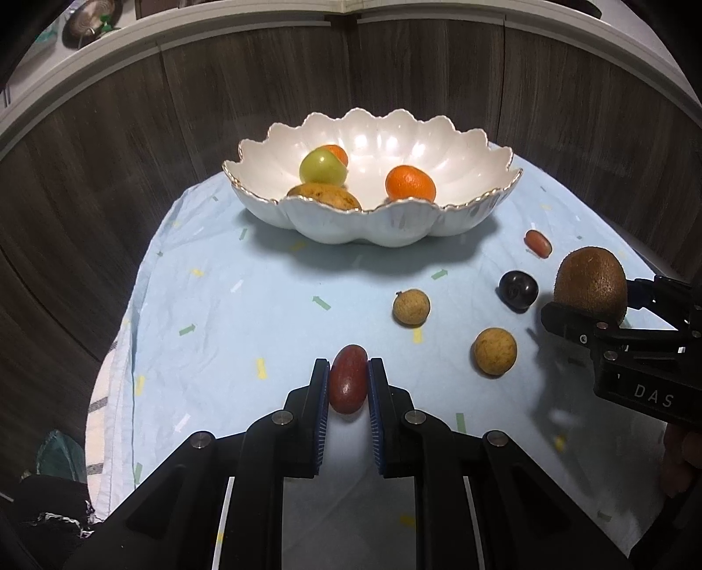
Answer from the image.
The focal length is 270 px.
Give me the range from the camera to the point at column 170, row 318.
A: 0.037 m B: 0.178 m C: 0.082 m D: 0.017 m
B
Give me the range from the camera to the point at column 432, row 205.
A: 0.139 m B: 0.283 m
A
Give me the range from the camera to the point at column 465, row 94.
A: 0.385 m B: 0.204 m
A
